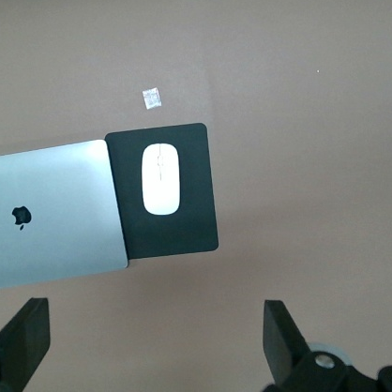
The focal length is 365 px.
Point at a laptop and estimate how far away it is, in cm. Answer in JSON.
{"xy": [24, 213], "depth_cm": 57.7}
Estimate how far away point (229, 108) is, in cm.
57.6
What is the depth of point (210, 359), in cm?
60.9
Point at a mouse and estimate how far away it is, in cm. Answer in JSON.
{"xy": [161, 179], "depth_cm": 57.6}
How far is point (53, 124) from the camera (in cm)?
57.8
